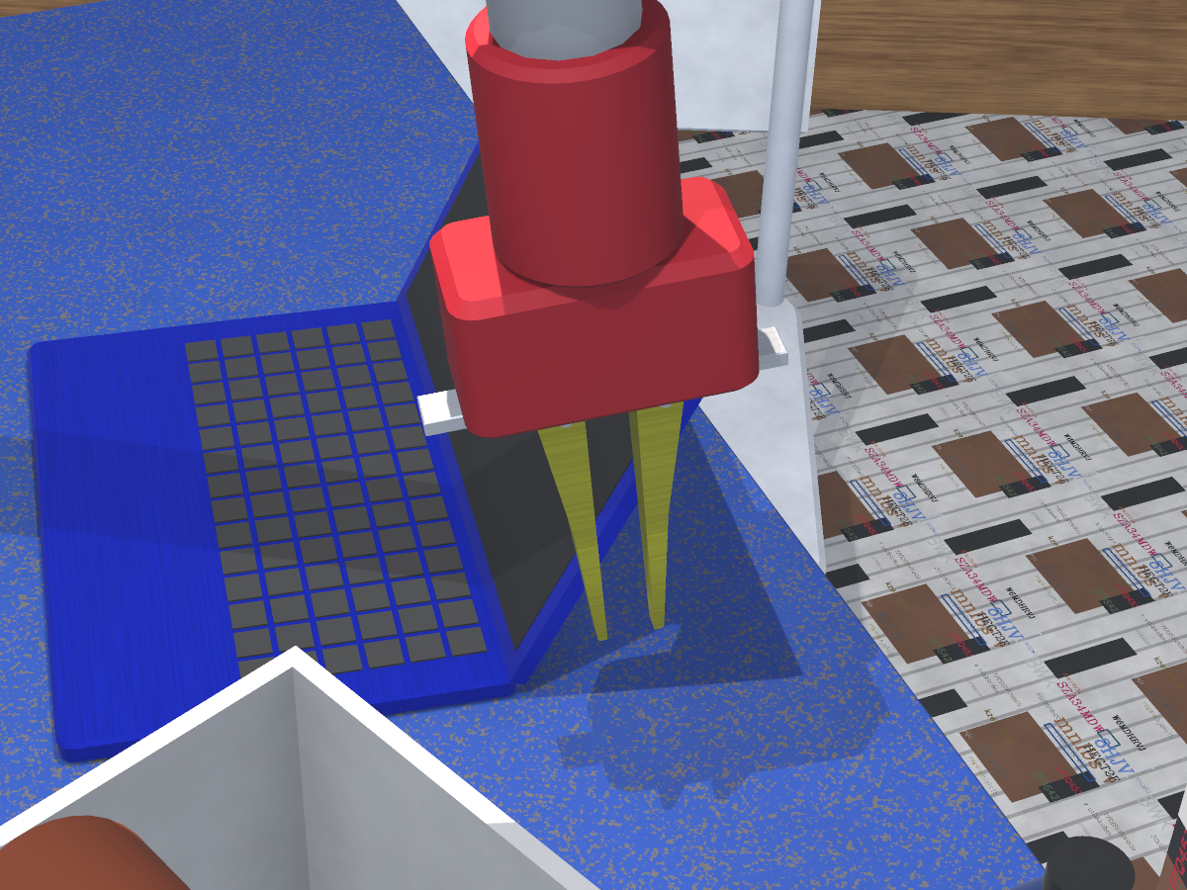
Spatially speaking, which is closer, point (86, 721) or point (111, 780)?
point (111, 780)

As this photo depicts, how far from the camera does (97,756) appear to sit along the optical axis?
0.959 m

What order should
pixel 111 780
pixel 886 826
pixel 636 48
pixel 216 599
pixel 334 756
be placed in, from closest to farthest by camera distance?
pixel 636 48
pixel 111 780
pixel 334 756
pixel 886 826
pixel 216 599

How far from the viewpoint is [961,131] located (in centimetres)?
316.1

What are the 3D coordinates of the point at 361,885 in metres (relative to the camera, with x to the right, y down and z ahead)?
(-0.085, 0.162, 0.810)

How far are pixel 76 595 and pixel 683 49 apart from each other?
3.212ft

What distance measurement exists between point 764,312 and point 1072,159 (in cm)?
125.5

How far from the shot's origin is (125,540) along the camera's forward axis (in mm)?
1057

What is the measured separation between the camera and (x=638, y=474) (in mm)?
780

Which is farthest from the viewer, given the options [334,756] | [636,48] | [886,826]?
[886,826]

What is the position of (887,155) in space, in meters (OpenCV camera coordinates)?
(0.414, -0.407, 3.102)

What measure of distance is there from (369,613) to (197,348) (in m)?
0.228

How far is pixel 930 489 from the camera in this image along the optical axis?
8.310 feet

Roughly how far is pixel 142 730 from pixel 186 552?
11.7 cm

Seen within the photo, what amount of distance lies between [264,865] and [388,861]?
5.9cm

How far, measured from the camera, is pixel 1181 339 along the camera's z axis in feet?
9.113

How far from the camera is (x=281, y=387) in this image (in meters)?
1.152

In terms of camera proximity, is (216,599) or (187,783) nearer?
(187,783)

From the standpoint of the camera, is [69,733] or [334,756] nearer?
[334,756]

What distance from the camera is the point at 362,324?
119.7 centimetres

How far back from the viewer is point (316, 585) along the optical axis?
1034 mm

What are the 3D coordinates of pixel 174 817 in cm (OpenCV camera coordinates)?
(-14.5, 12.9, 76.3)

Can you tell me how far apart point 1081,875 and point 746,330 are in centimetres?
22.4
